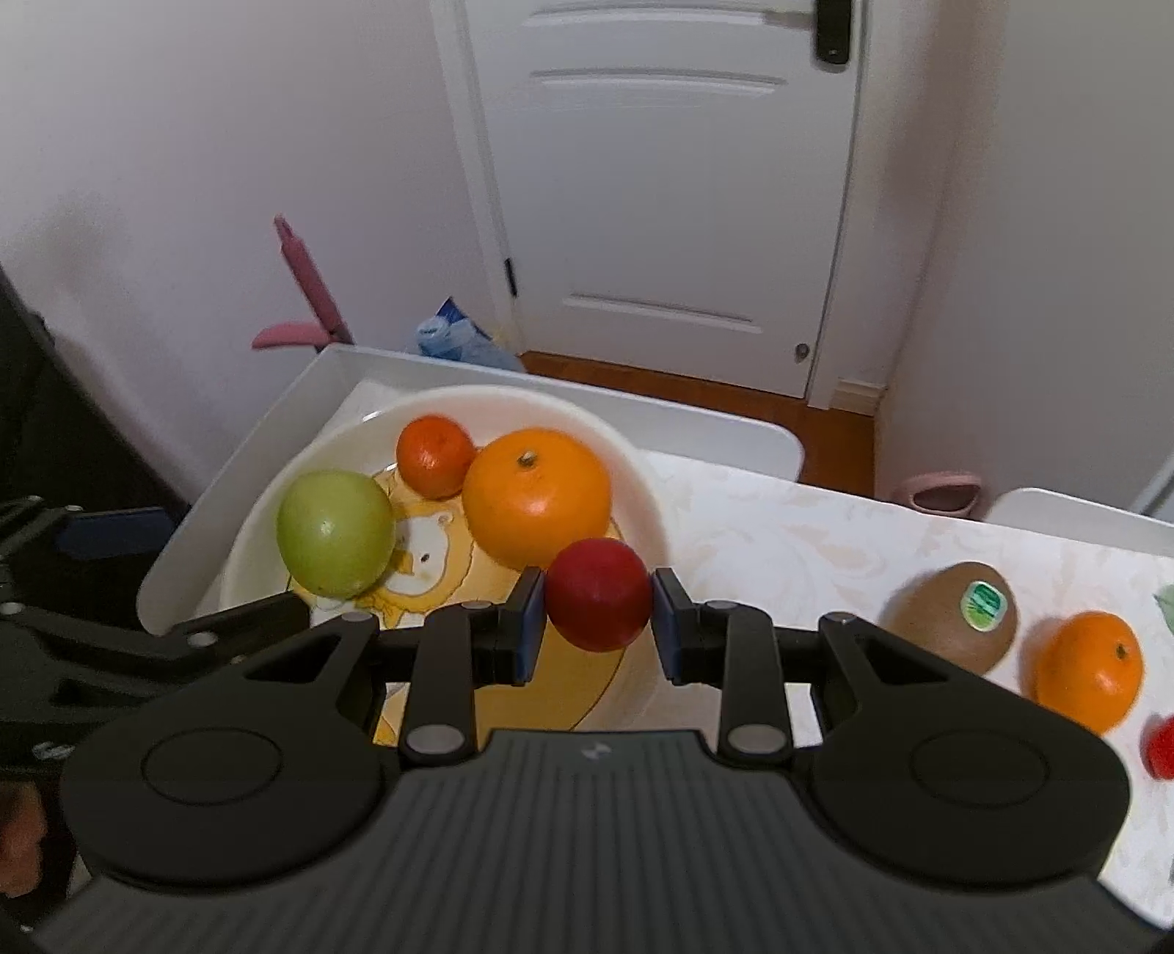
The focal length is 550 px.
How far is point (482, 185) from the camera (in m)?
1.10
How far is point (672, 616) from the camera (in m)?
0.11
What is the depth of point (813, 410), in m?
1.27
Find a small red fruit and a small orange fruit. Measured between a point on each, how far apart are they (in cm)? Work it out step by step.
Small red fruit: at (596, 584), depth: about 13.1 cm
Small orange fruit: at (536, 488), depth: about 20.1 cm
Offset in the image plane: about 3.0 cm
Depth offset = 20.1 - 13.1 = 7.0 cm
Distance = sqrt(offset in the image plane^2 + depth offset^2) = sqrt(3.0^2 + 7.0^2) = 7.6 cm
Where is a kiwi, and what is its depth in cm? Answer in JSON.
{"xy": [960, 614], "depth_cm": 16.7}
